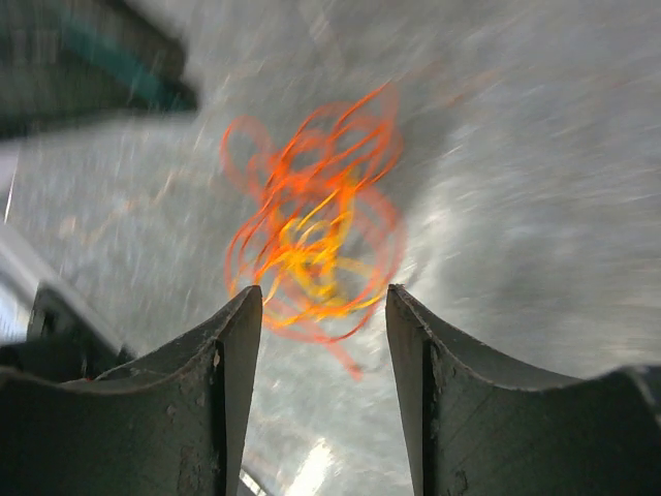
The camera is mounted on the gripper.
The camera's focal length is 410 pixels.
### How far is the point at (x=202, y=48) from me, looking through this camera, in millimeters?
327mm

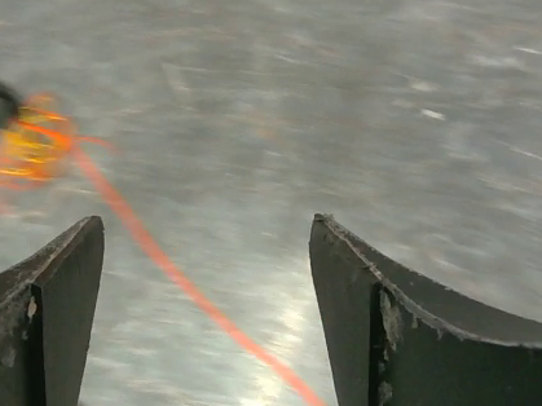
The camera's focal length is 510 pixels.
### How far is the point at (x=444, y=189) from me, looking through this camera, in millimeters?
378mm

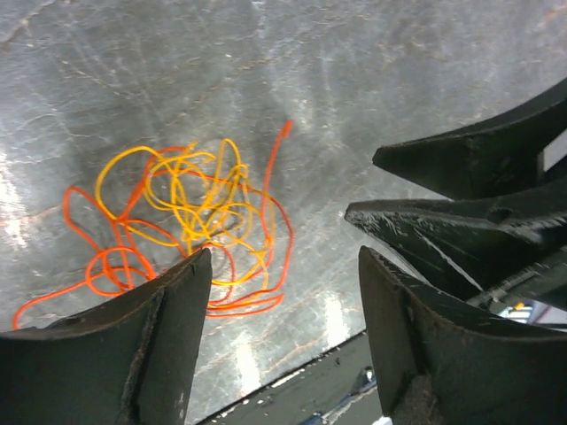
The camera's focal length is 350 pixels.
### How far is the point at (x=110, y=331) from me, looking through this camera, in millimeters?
67mm

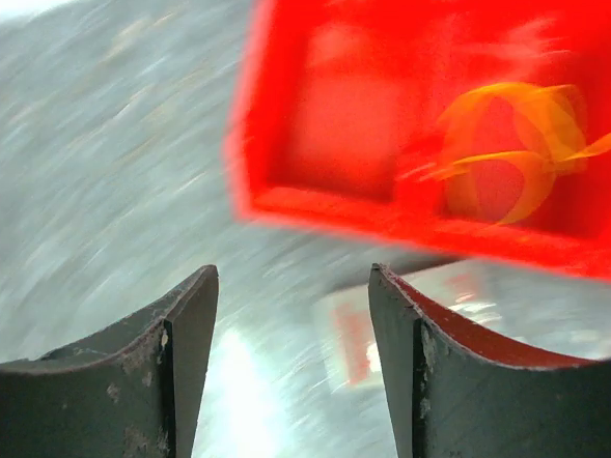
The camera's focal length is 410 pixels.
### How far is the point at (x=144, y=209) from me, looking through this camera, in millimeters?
346mm

